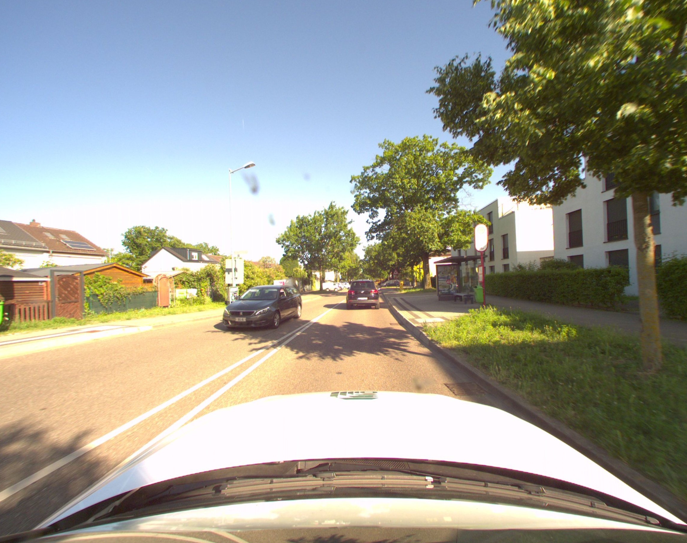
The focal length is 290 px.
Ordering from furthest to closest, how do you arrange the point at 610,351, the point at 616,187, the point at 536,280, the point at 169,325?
the point at 536,280
the point at 169,325
the point at 610,351
the point at 616,187

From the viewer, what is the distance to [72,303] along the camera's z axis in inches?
470

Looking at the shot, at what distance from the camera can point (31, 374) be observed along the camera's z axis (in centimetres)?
511

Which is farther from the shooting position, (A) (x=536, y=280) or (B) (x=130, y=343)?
(A) (x=536, y=280)

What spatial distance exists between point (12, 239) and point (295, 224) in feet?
91.3

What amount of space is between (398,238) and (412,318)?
69.9 ft

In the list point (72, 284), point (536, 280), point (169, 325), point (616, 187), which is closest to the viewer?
point (616, 187)

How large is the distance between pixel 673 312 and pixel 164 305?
21.5 metres

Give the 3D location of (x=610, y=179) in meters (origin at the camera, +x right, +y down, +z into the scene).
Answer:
(3.32, -1.12, 3.55)

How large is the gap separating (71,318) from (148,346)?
5995 mm

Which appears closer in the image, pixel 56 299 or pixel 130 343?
pixel 130 343

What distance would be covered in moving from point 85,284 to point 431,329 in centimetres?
1480

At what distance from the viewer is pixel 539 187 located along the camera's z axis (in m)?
4.53

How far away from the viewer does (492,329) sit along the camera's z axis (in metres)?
7.16

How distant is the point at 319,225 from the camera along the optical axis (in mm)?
40805

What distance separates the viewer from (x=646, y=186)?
3549 millimetres

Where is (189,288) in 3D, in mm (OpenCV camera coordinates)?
(-10436, 1159, 19925)

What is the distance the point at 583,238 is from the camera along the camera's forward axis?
58.9 ft

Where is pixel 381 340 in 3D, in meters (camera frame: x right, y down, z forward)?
(1.03, 1.81, 7.65)

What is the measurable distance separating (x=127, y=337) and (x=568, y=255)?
945 inches

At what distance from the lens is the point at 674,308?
733cm

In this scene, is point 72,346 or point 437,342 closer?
point 437,342

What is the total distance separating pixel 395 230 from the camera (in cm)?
3013
